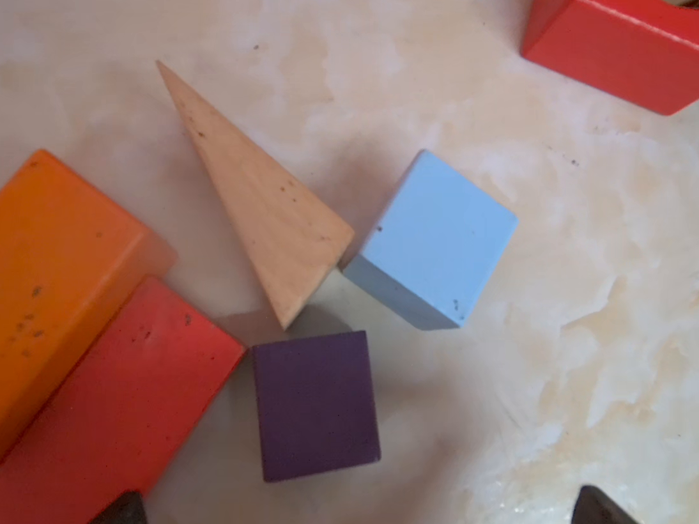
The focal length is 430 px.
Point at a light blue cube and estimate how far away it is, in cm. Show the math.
Position in the image: (423, 264)
Edge pixels: (382, 214), (487, 280)
Size in pixels = sqrt((487 - 382)^2 + (280 - 214)^2) = 124 px
Real size: about 2.9 cm
Distance from the camera = focal length * real size / size in pixels = 430 * 2.9 / 124 = 10.1 cm
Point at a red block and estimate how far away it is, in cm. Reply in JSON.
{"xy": [649, 51], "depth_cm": 12.8}
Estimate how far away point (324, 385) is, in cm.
10.5
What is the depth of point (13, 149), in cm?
11.8
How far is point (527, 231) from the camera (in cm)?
13.7
